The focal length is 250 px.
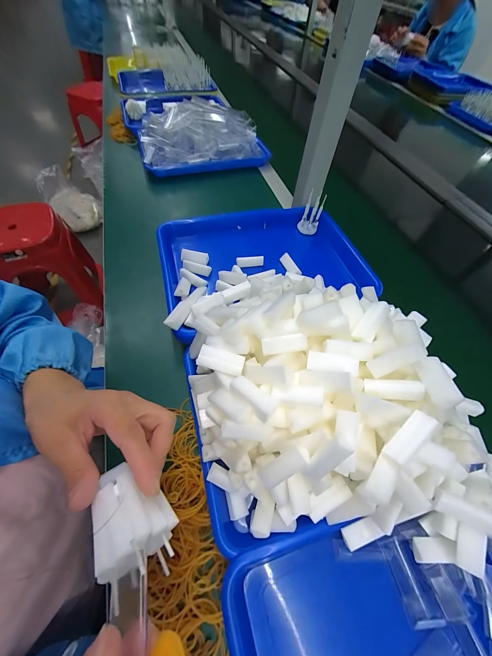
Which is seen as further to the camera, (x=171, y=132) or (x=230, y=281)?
(x=171, y=132)

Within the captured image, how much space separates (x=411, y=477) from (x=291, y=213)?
462mm

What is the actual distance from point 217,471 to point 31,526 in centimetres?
15.8

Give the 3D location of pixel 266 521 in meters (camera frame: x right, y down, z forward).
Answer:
(0.020, 0.188, 0.242)

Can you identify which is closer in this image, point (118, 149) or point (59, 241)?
point (118, 149)

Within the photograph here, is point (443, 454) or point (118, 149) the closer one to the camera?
point (443, 454)

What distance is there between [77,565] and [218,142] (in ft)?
2.780

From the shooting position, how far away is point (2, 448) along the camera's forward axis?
19.7 centimetres

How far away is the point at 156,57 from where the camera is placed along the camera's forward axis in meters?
1.076

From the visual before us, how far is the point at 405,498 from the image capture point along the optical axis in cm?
20.8

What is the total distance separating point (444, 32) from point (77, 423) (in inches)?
99.26

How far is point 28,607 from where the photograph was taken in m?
0.197

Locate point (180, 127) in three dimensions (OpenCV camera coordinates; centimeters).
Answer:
(-17.0, -52.2, 65.2)

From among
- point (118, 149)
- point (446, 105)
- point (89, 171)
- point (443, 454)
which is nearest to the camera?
point (443, 454)

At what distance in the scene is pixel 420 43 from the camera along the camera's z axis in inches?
57.36

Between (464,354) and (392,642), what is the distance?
1666 millimetres

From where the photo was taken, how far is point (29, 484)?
20.8cm

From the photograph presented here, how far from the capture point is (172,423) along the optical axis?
212mm

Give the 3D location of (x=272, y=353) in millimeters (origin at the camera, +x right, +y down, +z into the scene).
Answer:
(27, 25, 253)

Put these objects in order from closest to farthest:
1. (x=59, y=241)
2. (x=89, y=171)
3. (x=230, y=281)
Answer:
(x=230, y=281) < (x=59, y=241) < (x=89, y=171)

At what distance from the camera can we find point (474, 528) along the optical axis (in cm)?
20.6

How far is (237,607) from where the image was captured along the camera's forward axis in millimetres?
224

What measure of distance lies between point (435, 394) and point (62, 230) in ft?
4.240
